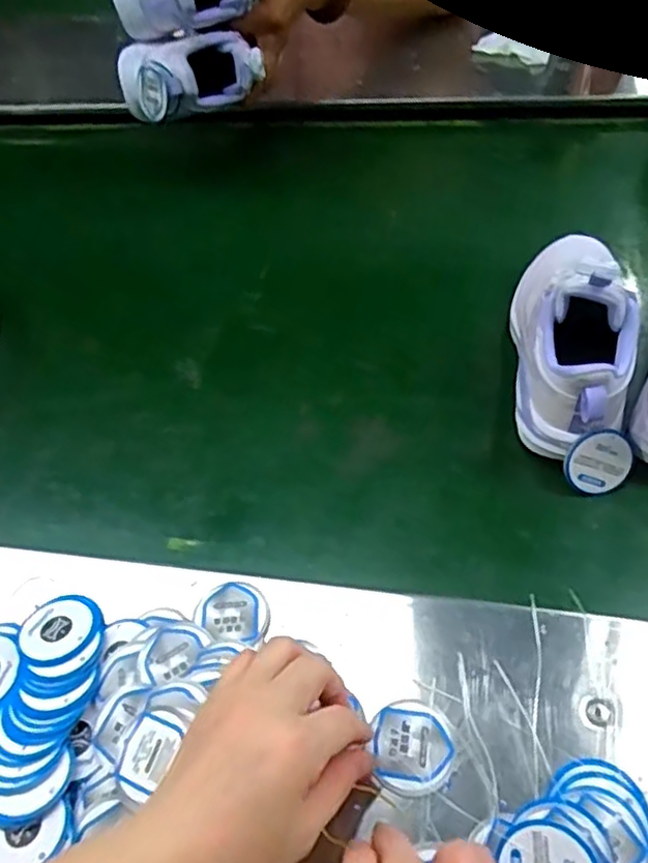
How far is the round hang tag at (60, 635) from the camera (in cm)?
43.1
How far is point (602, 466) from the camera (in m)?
0.475
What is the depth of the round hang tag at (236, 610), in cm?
43.2
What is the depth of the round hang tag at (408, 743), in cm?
37.5
